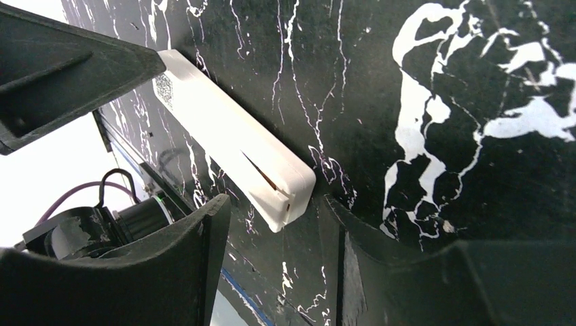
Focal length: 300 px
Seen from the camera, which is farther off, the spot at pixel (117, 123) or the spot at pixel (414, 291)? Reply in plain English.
Of the spot at pixel (117, 123) and the spot at pixel (414, 291), the more remote from the camera is the spot at pixel (117, 123).
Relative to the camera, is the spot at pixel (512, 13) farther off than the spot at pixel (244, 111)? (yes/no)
no
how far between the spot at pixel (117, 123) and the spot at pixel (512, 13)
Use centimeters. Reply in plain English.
The real-world distance between the spot at pixel (117, 123) and the spot at pixel (512, 13) is approximately 51.8 centimetres.
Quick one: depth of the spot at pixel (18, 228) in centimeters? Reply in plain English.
The camera is separated from the spot at pixel (18, 228) by 55.0 centimetres.
